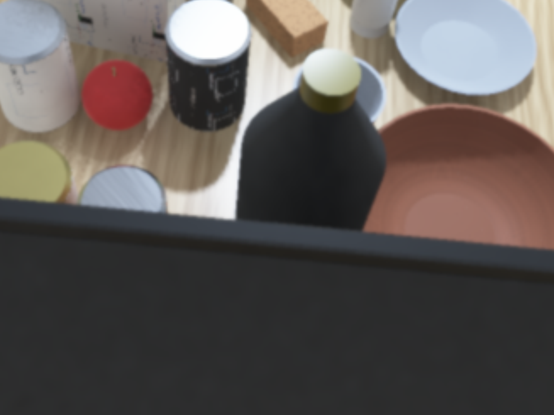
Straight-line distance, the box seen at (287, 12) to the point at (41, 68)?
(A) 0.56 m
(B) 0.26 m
(B) 0.26 m
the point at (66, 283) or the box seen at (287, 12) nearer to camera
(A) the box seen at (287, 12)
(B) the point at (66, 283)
(B) the point at (66, 283)
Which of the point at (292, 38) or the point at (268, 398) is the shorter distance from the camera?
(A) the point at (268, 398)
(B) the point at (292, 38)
(A) the point at (268, 398)
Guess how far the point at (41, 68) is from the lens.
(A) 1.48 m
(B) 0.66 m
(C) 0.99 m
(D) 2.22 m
(B) 0.66 m
